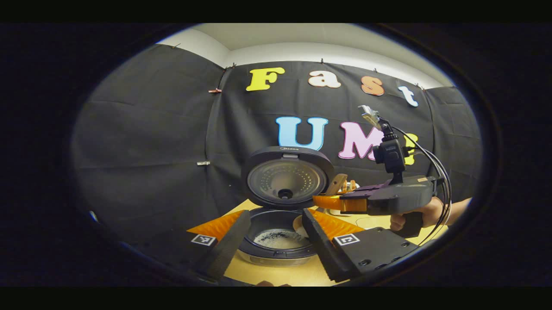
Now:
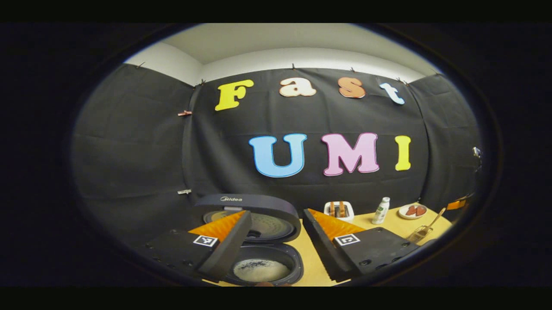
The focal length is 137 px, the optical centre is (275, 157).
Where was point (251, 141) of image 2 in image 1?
[278, 120]
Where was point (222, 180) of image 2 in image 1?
[243, 152]
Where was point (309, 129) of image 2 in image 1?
[331, 115]
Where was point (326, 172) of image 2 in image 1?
[340, 154]
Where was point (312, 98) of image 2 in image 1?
[336, 90]
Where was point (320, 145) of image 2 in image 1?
[339, 130]
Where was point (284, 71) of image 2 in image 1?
[313, 64]
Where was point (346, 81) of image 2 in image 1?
[369, 80]
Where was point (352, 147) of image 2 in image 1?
[366, 136]
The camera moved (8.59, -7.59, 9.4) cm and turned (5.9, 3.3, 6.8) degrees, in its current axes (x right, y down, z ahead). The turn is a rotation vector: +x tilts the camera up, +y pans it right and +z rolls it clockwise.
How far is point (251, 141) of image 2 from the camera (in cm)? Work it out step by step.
Match in image 1: (278, 120)
Lens distortion: too large to triangulate
Depth by eye ≈ 83.9 cm
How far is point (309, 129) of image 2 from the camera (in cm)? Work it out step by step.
Match in image 1: (331, 115)
Lens distortion: too large to triangulate
Depth by eye ≈ 77.6 cm
